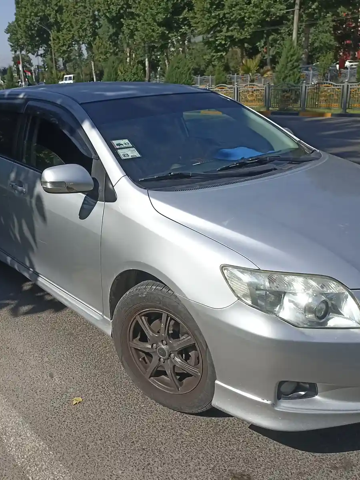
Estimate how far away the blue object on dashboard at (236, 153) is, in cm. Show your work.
Opposite edges: (216, 158), (262, 152)
Physical size ≈ 30.7 cm
Apparent size = √((262 - 216)² + (158 - 152)²) = 46 px
Focal length ≈ 510 px
Depth = focal length × physical size / apparent size = 510 × 30.7 / 46 = 340.4 cm
